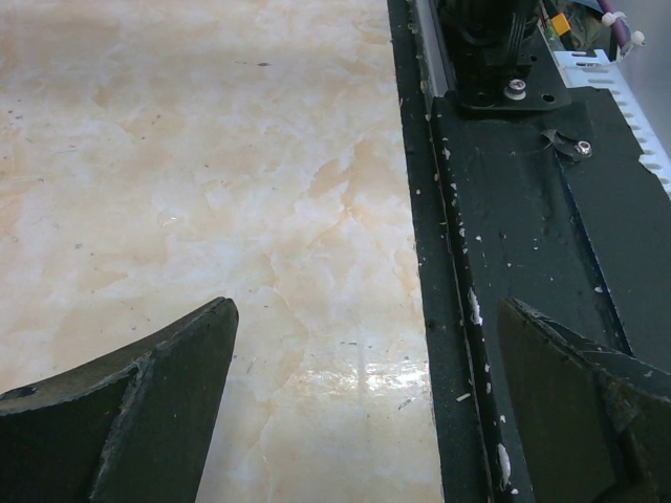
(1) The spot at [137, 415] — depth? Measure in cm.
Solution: 9.0
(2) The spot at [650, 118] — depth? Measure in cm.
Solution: 26.7
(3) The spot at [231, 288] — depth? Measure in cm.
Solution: 20.2
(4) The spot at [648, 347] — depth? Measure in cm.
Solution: 17.8
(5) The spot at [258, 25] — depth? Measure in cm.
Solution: 31.9
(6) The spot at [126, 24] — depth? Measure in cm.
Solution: 31.7
